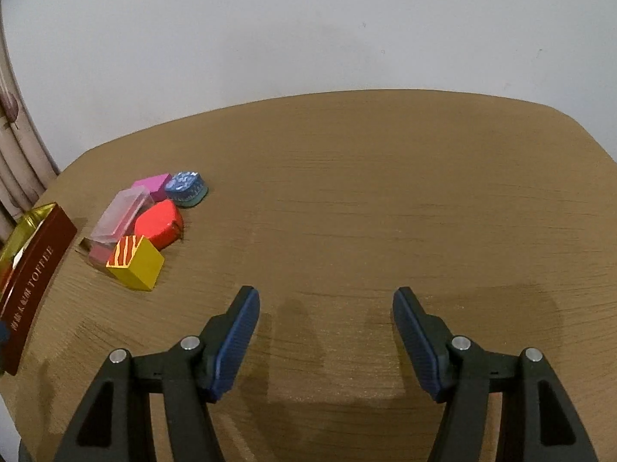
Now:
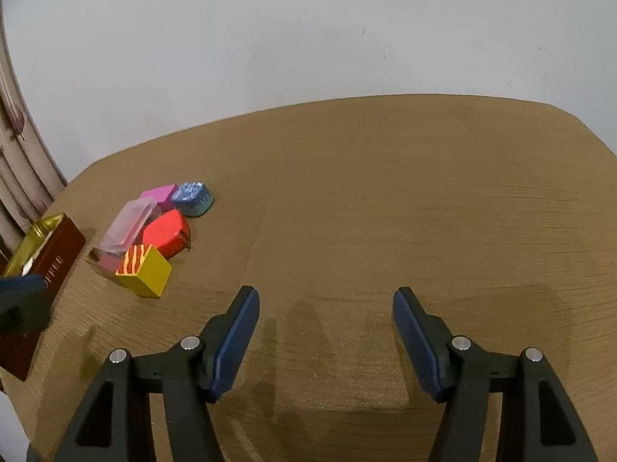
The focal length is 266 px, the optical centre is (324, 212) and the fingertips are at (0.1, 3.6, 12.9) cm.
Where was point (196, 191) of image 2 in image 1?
[191, 180]
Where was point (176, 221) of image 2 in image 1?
[169, 211]
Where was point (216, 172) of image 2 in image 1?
[211, 162]
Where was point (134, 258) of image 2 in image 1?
[125, 249]
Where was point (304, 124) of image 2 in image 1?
[302, 116]
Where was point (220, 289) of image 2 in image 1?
[214, 283]
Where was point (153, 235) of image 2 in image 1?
[145, 226]
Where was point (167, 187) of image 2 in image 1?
[160, 176]
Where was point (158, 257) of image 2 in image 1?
[150, 249]
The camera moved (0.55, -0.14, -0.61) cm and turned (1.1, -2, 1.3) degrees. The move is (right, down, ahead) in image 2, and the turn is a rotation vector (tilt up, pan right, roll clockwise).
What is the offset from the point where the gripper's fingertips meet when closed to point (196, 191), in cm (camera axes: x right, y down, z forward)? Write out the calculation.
Match in image 1: (191, 180)
Lens distortion: too large to triangulate
Depth ~ 22.6 cm
Right of the camera ~ -11.9 cm
Down from the camera ~ -2.0 cm
From the fingertips = (right, down, depth) - fingertips = (-11.9, -2.0, 22.6) - (0.1, 3.6, 12.9) = (-12.0, -5.6, 9.7) cm
Between the fingers? no
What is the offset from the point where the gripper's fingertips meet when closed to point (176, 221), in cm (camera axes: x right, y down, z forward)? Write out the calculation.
Match in image 1: (169, 211)
Lens distortion: too large to triangulate
Depth ~ 20.6 cm
Right of the camera ~ -12.9 cm
Down from the camera ~ 0.7 cm
From the fingertips = (right, down, depth) - fingertips = (-12.9, 0.7, 20.6) - (0.1, 3.6, 12.9) = (-13.0, -2.9, 7.7) cm
Between the fingers? no
